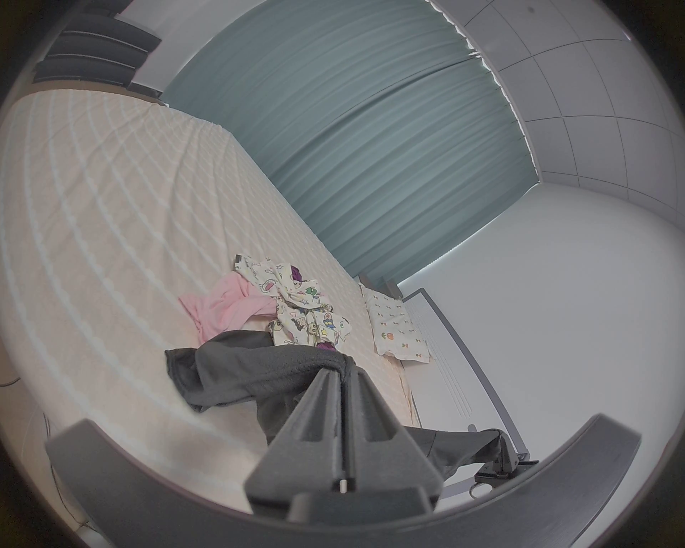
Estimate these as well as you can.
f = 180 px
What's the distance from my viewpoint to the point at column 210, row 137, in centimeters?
About 69.4 centimeters.
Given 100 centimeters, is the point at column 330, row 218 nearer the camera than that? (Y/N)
N.
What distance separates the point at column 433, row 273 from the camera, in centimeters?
About 169.8 centimeters.
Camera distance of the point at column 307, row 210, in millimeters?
About 1605 millimeters.
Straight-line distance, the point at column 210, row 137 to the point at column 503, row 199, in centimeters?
About 261.7 centimeters.
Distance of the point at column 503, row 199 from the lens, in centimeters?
About 154.6 centimeters.
